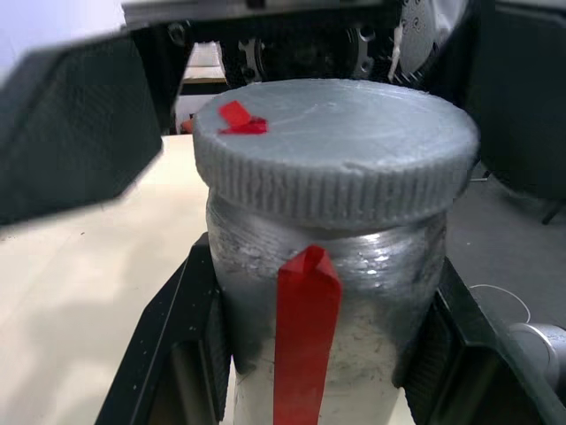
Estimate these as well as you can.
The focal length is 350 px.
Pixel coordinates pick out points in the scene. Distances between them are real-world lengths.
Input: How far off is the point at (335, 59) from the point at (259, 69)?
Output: 23 millimetres
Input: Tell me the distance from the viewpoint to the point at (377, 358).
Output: 63 millimetres
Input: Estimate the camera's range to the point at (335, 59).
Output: 104 millimetres
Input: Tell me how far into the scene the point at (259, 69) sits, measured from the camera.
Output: 106 millimetres
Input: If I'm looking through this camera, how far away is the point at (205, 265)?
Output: 70 millimetres
